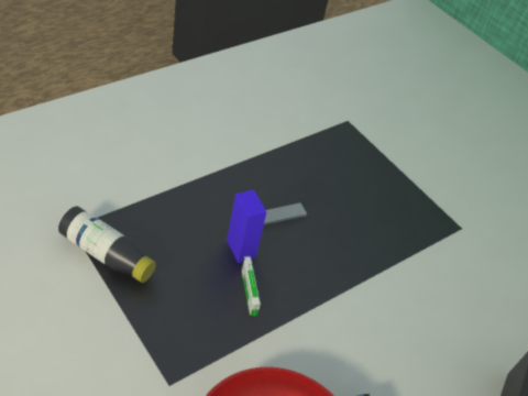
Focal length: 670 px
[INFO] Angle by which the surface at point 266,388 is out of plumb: 40°
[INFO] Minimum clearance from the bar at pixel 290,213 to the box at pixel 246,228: 3 cm
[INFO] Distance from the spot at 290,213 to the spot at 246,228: 13 cm
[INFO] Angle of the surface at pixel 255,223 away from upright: 0°
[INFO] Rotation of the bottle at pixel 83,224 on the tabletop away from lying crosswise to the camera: 32°
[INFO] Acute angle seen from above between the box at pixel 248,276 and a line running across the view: 80°
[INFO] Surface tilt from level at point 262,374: 77°
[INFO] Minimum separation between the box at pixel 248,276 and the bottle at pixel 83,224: 11 cm
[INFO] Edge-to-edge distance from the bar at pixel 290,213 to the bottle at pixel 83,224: 16 cm
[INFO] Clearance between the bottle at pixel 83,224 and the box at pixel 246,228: 11 cm
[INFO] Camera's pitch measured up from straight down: 43°
